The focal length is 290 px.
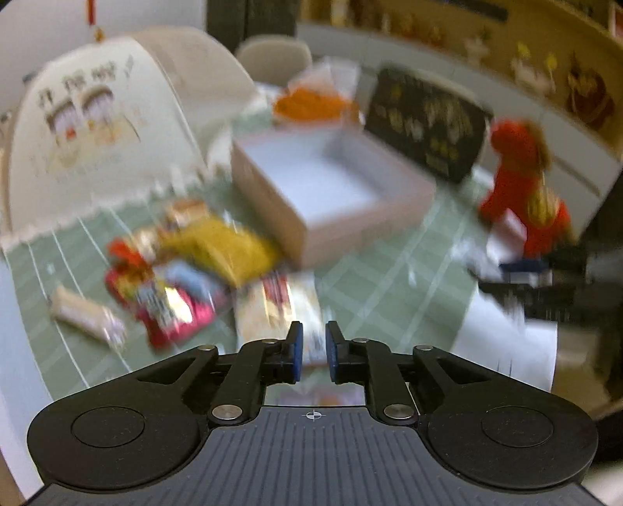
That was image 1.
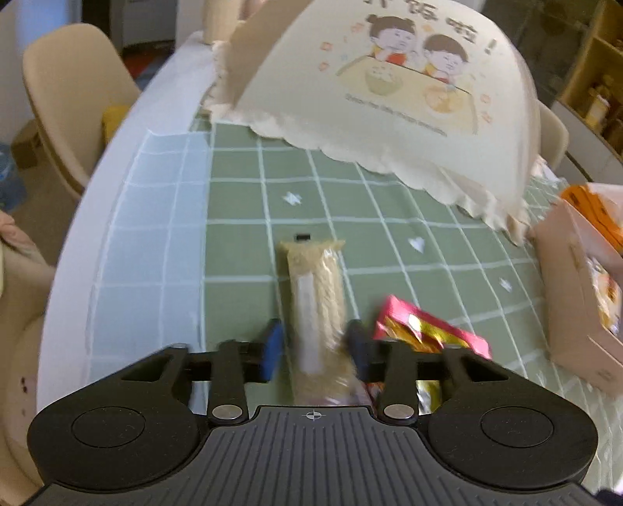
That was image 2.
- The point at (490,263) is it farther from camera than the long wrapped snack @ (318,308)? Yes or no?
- yes
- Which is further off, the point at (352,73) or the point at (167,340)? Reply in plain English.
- That would be the point at (352,73).
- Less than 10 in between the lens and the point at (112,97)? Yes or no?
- no
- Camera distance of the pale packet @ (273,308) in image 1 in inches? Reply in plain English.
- Roughly 10.3 in from the viewpoint.
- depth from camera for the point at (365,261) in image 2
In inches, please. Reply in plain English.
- 8.5 in, roughly.
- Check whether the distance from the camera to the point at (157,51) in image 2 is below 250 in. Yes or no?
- yes
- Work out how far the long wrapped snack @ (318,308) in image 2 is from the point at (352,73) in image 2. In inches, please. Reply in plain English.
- They're about 10.2 in apart.
